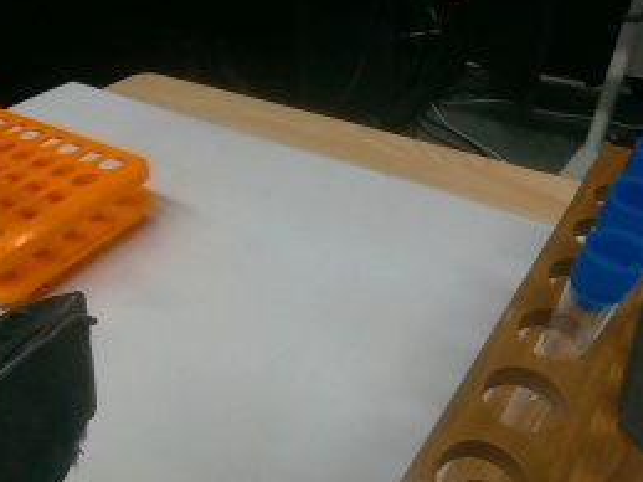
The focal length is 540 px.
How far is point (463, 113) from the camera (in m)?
1.867
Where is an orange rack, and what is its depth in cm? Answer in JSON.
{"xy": [68, 197], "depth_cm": 32.4}
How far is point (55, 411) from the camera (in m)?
0.074
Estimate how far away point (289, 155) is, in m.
0.441
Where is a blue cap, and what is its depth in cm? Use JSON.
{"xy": [611, 262], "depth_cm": 13.9}
